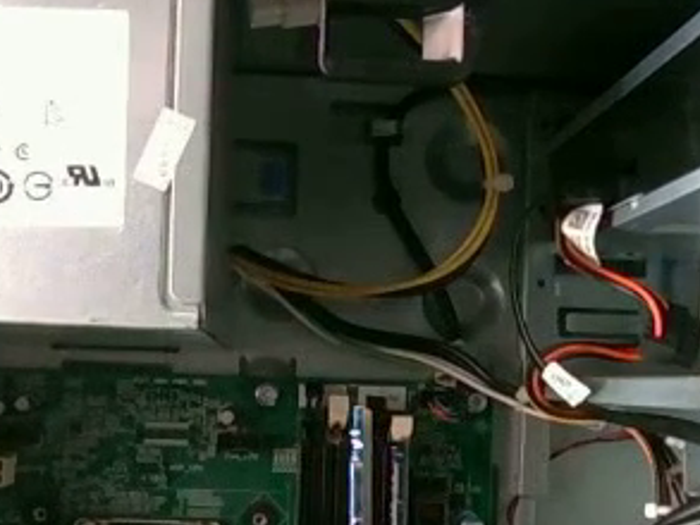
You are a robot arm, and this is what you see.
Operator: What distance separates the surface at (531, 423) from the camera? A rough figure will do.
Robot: ~33 cm
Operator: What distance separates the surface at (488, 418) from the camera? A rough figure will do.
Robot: ~33 cm
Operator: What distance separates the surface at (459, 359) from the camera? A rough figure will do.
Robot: ~32 cm
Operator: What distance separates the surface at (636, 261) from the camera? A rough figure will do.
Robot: ~30 cm
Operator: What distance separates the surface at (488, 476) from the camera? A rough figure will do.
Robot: ~33 cm
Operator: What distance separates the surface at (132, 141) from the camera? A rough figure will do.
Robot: ~19 cm
